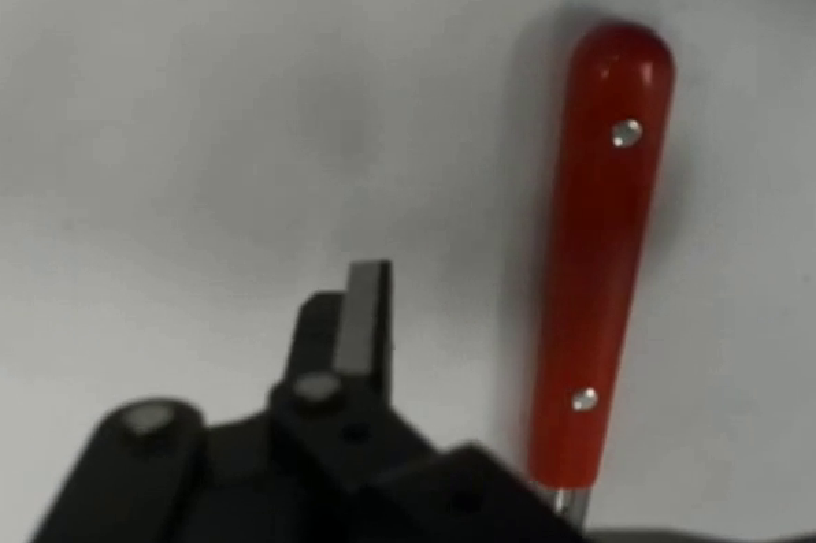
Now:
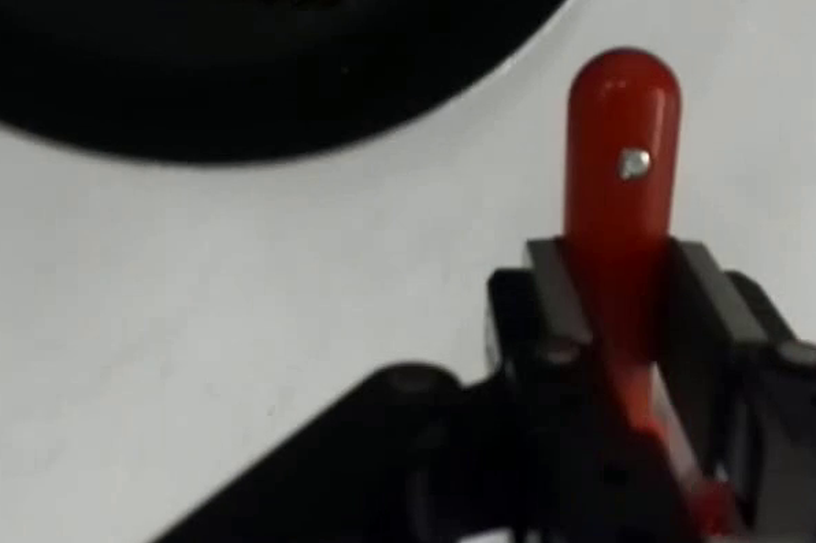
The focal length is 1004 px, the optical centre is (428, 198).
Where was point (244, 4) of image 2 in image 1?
out of view
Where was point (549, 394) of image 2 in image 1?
on the gripper
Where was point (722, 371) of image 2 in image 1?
on the gripper
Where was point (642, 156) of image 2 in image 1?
moved
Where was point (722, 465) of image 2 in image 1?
on the gripper
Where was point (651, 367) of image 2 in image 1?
on the gripper
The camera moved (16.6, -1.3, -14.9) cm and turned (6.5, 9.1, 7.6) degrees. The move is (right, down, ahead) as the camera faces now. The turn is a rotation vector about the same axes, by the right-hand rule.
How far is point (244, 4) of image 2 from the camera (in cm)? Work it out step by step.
In image 1: out of view, so can't triangulate
Depth by eye ≈ 33.5 cm
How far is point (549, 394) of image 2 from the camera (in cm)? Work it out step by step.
In image 1: it moves with the camera, so can't triangulate
Depth by eye ≈ 12.0 cm
